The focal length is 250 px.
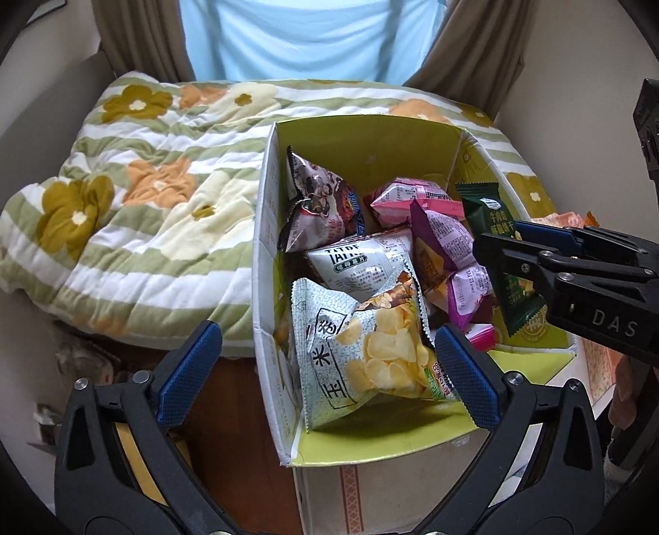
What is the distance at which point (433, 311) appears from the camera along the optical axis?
0.757 feet

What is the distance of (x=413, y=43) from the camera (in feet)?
3.251

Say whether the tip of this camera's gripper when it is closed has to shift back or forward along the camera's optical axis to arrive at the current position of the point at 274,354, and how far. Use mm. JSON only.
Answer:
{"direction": "forward", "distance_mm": 20}

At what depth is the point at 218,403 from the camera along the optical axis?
749 millimetres

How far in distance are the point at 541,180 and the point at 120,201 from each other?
1.641m

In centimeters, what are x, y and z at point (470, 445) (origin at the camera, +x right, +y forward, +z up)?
(16.4, 19.4, -22.4)

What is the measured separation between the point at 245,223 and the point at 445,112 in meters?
0.985

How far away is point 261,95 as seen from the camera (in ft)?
2.625

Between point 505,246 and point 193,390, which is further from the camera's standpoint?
point 505,246

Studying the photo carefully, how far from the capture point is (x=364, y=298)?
21.5cm

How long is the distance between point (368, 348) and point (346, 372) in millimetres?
19

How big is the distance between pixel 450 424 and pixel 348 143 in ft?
0.989

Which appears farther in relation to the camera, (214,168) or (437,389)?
(214,168)

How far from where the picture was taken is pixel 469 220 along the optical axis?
0.450ft

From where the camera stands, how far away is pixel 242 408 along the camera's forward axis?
753mm

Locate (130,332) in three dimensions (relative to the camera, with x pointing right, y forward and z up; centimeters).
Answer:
(-43.0, 40.4, -17.4)

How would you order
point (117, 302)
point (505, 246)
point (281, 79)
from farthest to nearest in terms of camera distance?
point (281, 79) → point (117, 302) → point (505, 246)

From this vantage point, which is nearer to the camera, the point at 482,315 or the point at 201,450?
the point at 482,315

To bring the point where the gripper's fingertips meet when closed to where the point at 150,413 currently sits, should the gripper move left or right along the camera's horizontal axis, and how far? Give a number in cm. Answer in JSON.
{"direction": "left", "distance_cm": 5.1}

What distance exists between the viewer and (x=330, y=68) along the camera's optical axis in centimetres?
112.2

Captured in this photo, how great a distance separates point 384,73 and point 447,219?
1380 millimetres

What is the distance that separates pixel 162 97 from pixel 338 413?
3.752 feet

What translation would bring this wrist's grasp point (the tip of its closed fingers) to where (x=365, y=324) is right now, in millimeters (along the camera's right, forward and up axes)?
(22, 17, -8)

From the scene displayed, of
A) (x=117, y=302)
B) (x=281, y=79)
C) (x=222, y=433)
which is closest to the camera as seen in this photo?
(x=117, y=302)

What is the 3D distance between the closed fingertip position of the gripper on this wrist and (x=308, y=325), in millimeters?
38

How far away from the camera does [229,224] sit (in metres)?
0.545

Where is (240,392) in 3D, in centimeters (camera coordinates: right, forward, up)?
(-32.3, 78.3, -51.1)
